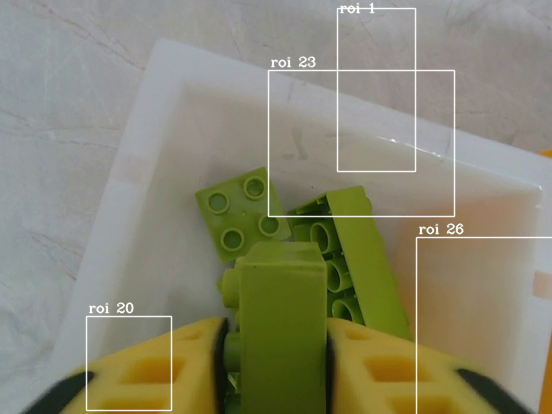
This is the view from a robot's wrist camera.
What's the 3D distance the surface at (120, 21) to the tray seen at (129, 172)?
Roughly 12.4 centimeters.
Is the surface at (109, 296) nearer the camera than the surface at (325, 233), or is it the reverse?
The surface at (109, 296), it seems.
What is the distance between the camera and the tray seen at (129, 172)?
Estimated at 8.1 centimeters.
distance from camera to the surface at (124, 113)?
Depth: 16.0 centimeters.
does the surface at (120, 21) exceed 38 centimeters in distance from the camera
No.
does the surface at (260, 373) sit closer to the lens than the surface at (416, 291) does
Yes.
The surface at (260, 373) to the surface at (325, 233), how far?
It's about 6.9 centimeters.
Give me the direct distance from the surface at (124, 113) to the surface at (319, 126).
Best guess: 11.1 centimeters.
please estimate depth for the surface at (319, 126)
Its depth is about 9.1 centimeters.
